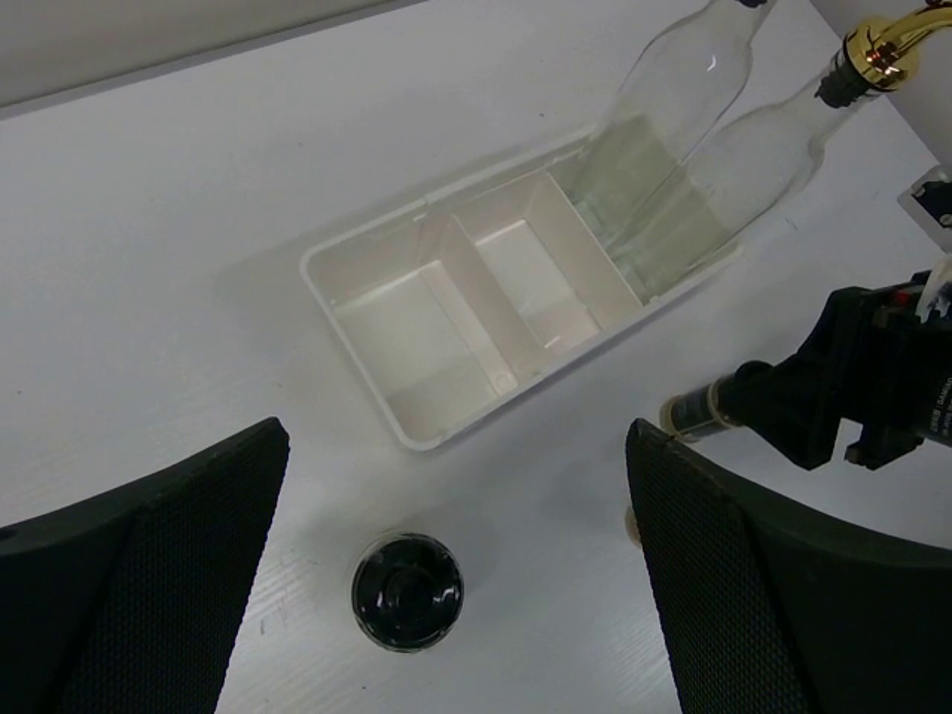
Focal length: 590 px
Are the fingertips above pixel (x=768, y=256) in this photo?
no
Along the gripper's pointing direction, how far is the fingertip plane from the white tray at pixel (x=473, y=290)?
9.5 inches
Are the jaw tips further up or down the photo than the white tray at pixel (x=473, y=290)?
down
